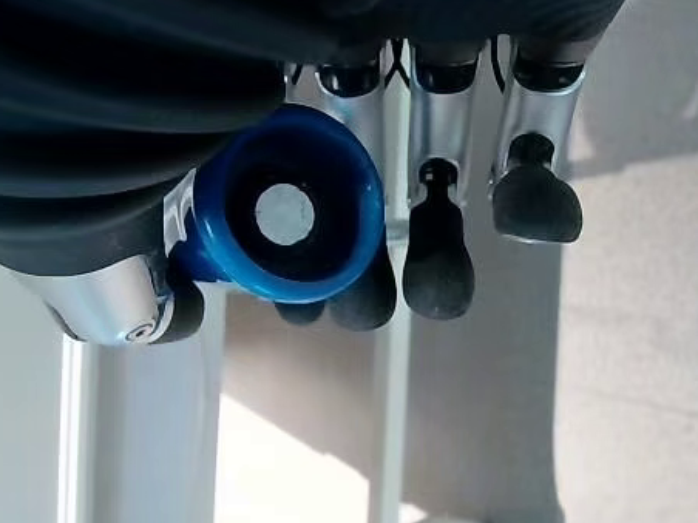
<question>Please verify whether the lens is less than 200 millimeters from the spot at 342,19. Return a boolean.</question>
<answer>True</answer>
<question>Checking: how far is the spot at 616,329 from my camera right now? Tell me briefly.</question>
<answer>About 554 millimeters.</answer>
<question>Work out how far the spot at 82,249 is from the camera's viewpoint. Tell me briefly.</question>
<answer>Close to 83 millimeters.</answer>
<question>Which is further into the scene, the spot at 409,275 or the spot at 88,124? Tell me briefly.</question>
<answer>The spot at 409,275 lies farther out.</answer>
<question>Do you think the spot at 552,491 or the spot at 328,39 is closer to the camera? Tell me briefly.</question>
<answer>Looks like the spot at 328,39.</answer>
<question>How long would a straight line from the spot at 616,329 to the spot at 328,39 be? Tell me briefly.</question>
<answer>Roughly 589 millimeters in a straight line.</answer>
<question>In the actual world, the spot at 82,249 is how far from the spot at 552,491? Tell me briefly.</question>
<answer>The distance is about 671 millimeters.</answer>
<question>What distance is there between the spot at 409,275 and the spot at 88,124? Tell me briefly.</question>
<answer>Estimated: 79 millimeters.</answer>
